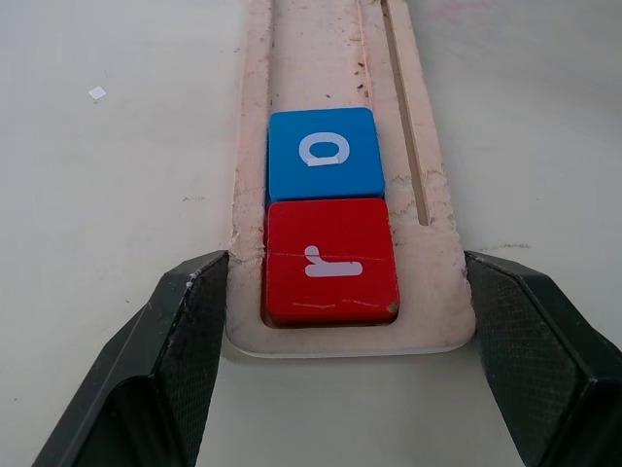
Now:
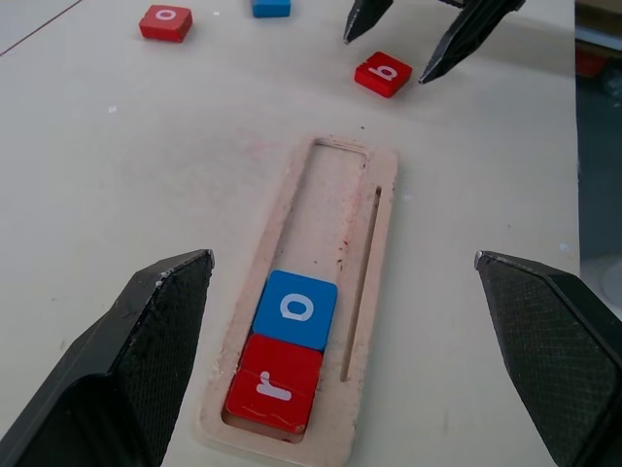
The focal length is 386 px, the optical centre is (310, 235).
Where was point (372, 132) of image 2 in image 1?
out of view
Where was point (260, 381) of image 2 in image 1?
moved
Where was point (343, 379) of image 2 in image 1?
moved
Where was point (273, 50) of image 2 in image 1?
out of view
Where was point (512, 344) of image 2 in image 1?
on the gripper
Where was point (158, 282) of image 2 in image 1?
on the gripper
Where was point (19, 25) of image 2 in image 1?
out of view
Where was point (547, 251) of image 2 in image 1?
out of view
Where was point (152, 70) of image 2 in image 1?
out of view
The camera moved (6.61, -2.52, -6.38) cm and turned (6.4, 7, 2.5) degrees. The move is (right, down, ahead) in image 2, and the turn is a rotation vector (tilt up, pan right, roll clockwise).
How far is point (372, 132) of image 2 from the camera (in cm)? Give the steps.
Match in image 1: out of view, so can't triangulate
Estimated depth: about 24.0 cm
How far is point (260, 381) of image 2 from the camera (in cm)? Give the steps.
Match in image 1: it moved, so can't triangulate
Estimated depth: about 14.7 cm
